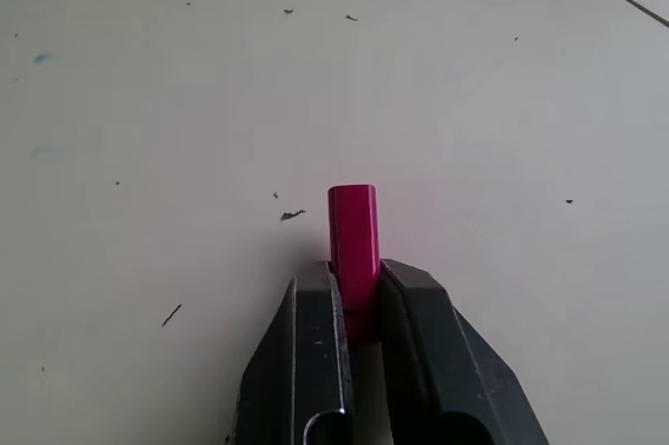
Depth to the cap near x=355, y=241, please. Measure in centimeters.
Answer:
9.6cm
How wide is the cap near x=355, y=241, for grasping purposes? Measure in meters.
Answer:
0.010m
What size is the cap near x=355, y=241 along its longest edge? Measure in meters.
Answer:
0.033m
